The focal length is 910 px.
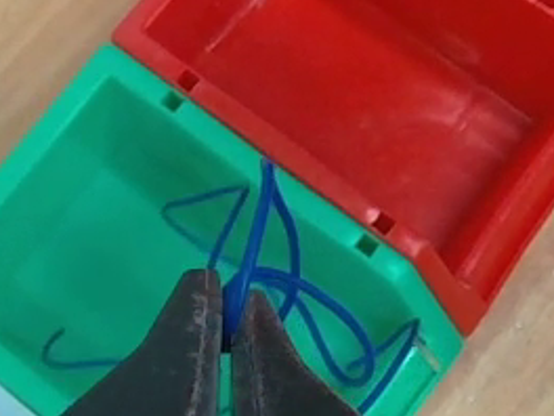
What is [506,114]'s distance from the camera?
42.0 centimetres

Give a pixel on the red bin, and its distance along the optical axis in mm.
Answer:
(378, 76), 423 mm

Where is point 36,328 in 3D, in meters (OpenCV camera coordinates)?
(-0.103, 0.052, 0.385)

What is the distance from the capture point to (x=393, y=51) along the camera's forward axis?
42.5cm

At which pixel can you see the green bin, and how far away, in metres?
[32,234], 0.376 metres

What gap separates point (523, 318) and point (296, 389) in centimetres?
32.6

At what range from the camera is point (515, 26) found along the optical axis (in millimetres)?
372

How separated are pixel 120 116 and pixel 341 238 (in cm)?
10.2

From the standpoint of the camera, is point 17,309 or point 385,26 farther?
point 385,26

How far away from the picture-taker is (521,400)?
39.8cm

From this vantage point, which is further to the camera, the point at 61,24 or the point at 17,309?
the point at 61,24

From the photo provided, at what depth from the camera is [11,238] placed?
352 millimetres

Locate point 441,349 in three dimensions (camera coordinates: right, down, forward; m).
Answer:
(0.064, 0.055, 0.360)

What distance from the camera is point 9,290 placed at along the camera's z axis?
0.385 metres

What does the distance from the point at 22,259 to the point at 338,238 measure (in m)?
0.143

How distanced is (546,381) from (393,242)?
123mm

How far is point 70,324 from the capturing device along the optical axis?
15.26 inches

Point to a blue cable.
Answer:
(284, 288)

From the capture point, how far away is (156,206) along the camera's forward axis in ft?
1.316
